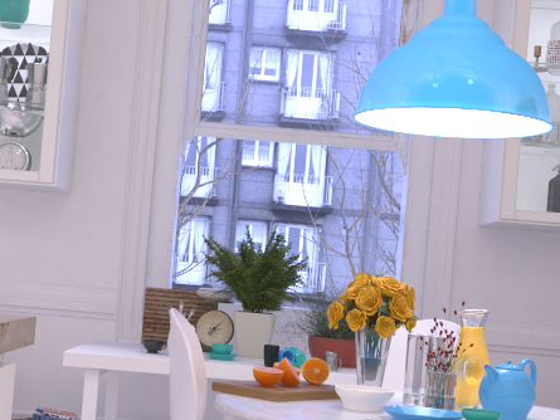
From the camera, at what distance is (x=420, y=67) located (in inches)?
118

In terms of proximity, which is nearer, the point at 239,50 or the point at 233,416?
the point at 233,416

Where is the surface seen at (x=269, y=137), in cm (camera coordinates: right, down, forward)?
(-5, -33, 508)

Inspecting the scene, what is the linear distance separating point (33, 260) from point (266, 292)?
1.21 m

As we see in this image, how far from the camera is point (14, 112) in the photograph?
4527 millimetres

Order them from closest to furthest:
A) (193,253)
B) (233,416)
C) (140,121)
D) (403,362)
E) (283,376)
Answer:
(233,416), (283,376), (403,362), (140,121), (193,253)

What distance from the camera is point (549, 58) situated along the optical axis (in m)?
4.59

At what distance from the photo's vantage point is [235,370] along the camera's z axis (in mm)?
3873

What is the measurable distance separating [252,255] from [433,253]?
40.6 inches

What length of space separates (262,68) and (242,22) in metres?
0.23

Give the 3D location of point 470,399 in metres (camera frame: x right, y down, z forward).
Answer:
(0.50, 0.50, 2.95)

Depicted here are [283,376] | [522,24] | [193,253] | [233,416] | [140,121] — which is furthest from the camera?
[193,253]

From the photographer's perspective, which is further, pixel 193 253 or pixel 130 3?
pixel 193 253

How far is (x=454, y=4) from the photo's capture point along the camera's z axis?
318 cm

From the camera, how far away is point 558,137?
4571 mm

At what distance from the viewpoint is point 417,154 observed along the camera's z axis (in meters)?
4.99

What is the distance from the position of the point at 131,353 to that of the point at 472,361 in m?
1.46

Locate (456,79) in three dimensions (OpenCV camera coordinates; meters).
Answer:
(0.46, -0.34, 2.95)

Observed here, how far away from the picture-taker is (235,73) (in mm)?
5106

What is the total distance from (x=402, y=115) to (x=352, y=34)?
1763mm

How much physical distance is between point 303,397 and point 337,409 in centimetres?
15

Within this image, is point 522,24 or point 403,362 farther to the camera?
point 522,24

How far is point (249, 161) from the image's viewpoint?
829 centimetres
